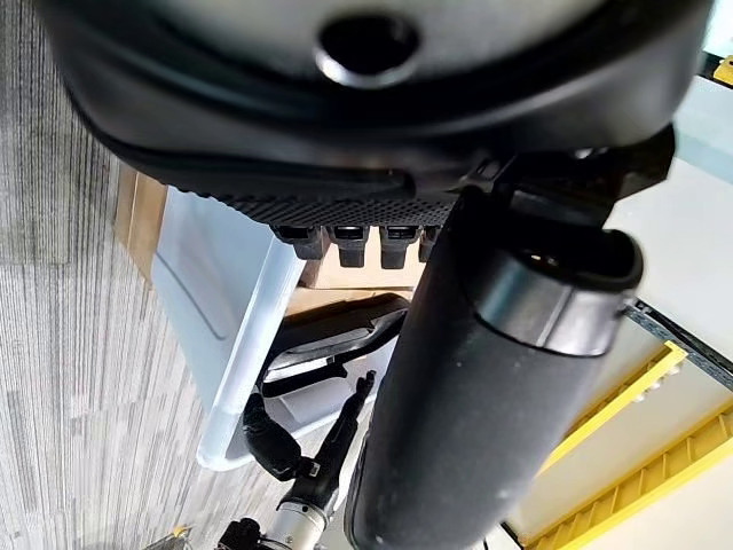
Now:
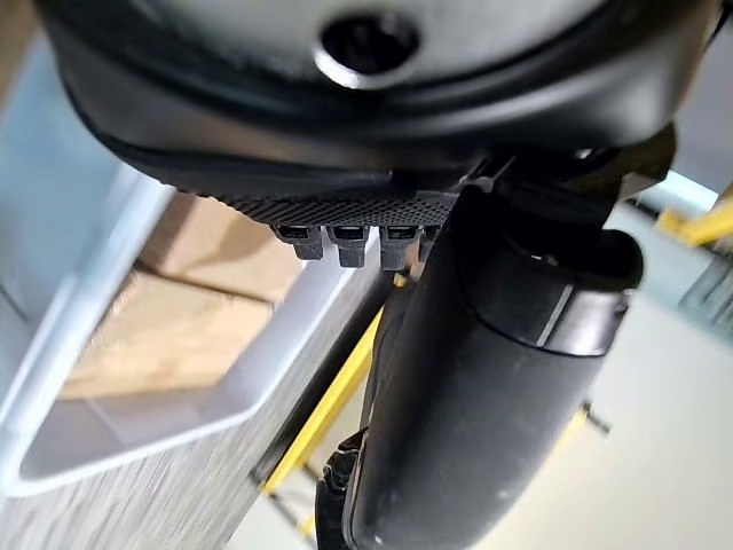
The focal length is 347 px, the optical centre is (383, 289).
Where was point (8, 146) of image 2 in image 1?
hidden
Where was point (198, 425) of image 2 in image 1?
hidden
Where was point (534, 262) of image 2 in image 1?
on the gripper
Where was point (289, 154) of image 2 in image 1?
on the gripper
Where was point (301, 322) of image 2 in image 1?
hidden
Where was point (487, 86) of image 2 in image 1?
on the gripper
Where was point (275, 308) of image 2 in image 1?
hidden
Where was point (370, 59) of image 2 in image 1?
on the gripper
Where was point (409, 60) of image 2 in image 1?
on the gripper
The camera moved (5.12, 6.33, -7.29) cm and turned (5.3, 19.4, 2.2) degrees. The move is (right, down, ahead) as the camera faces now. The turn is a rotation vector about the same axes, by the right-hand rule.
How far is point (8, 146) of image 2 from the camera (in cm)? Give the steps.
Match in image 1: hidden, so can't triangulate
Depth by eye ≈ 41.6 cm
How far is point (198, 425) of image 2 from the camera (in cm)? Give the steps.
Match in image 1: hidden, so can't triangulate
Depth by eye ≈ 53.6 cm
